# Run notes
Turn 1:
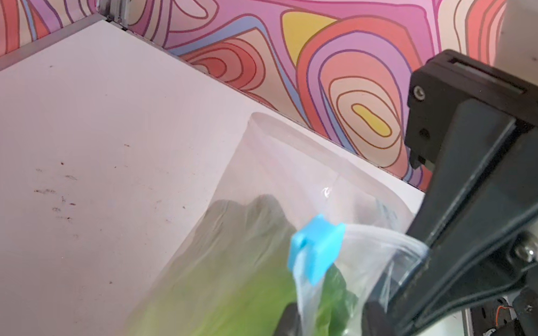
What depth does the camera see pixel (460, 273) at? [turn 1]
roughly 10.3 centimetres
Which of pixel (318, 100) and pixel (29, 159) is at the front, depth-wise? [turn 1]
pixel (29, 159)
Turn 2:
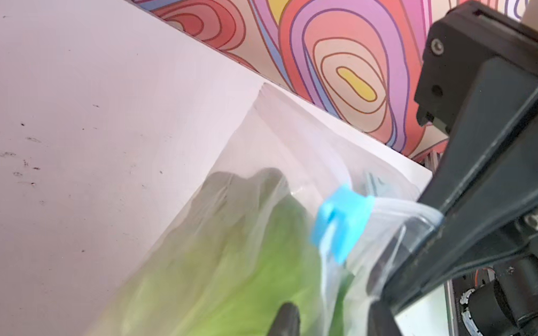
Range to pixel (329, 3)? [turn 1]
roughly 55.9 centimetres
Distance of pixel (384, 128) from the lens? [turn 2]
roughly 69.4 centimetres
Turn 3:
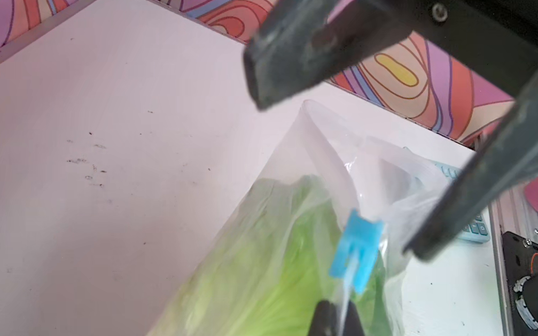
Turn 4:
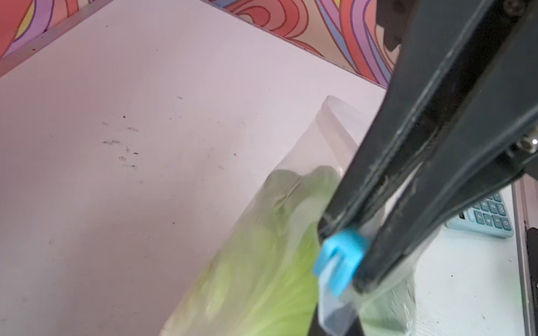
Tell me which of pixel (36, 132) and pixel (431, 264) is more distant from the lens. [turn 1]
pixel (36, 132)
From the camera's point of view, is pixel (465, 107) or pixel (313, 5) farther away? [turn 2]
pixel (313, 5)
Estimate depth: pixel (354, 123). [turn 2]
roughly 70.9 centimetres
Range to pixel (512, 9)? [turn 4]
roughly 8.1 centimetres
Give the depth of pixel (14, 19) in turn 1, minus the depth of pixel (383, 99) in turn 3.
-12.6 centimetres
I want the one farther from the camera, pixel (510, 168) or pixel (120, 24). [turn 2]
pixel (120, 24)
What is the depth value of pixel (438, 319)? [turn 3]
roughly 42.7 centimetres
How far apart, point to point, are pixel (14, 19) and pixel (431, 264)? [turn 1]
roughly 63.3 centimetres
